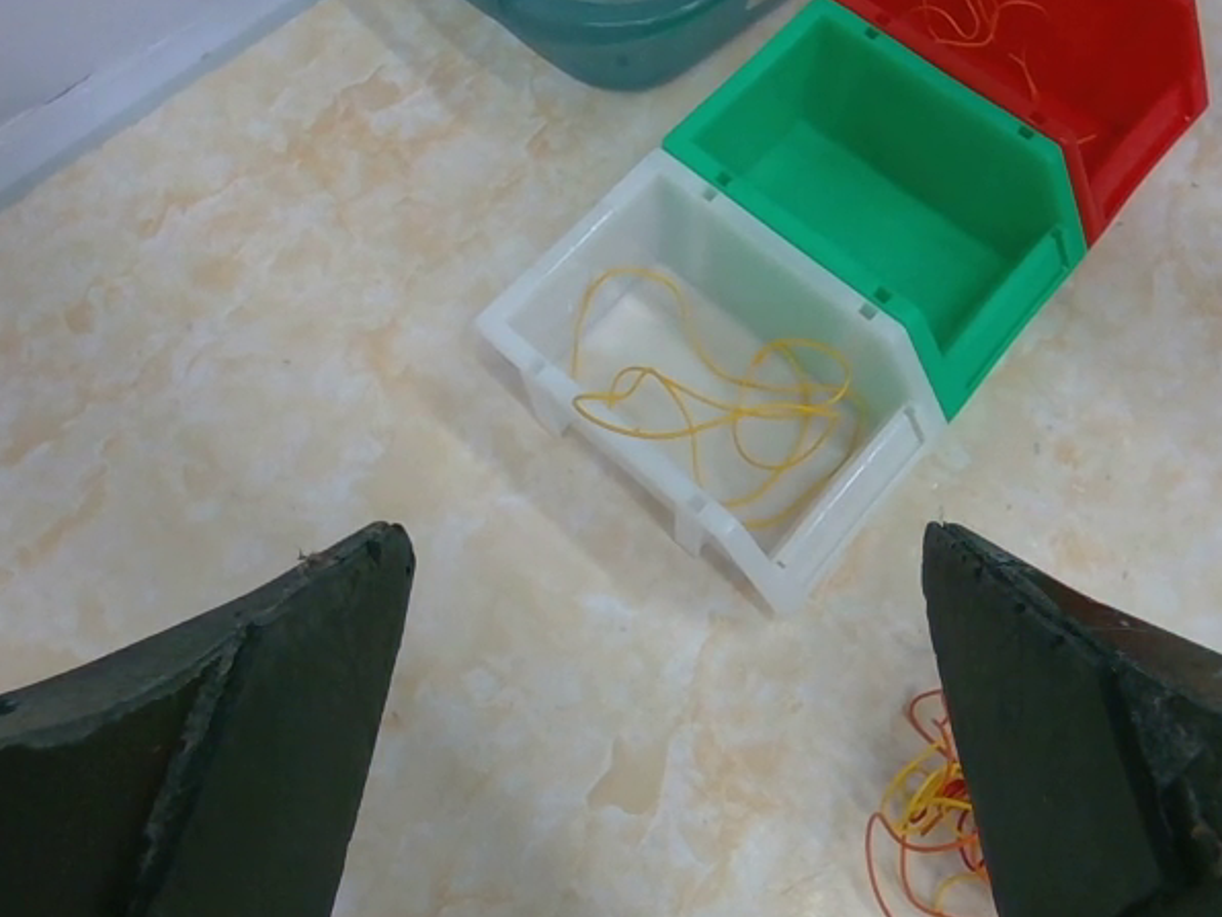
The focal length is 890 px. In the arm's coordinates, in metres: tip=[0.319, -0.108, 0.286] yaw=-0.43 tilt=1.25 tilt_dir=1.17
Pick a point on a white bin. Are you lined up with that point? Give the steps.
White bin: at (663, 226)
Spot straight below the gripper: (705, 696)
Gap right in the picture ≈ -0.016 m
Gap up in the picture ≈ 0.216 m
Picture right, in the arm's axes = (cos(yaw), sin(yaw)) = (cos(-0.43), sin(-0.43)) = (0.909, -0.417)
Picture up, in the arm's axes = (-sin(yaw), cos(yaw)) = (0.417, 0.909)
Move = gap right × picture right + gap up × picture up = -0.016 × (0.909, -0.417) + 0.216 × (0.417, 0.909) = (0.076, 0.203) m
Target = tip + move = (0.319, -0.108) + (0.076, 0.203) = (0.395, 0.095) m
Distance to move = √(0.076² + 0.203²) = 0.217 m
Lined up (within 0.02 m)? 0.217 ≥ 0.02, so no
